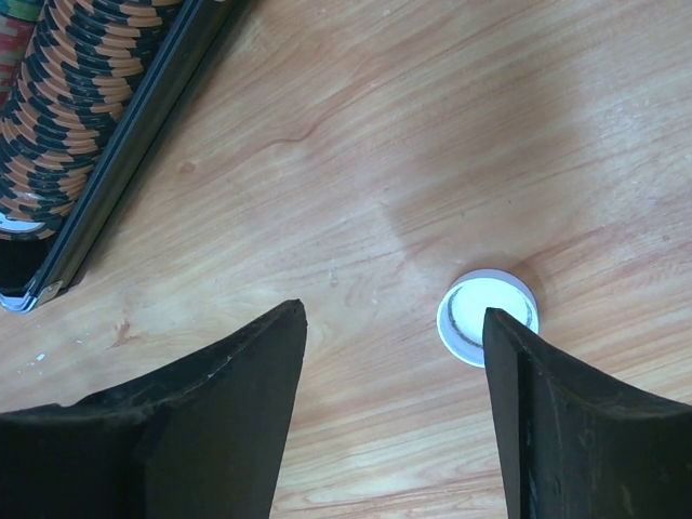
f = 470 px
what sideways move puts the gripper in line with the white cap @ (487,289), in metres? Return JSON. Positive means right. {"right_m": 0.037}
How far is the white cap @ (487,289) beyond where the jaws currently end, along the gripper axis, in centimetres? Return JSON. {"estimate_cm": 3.0}
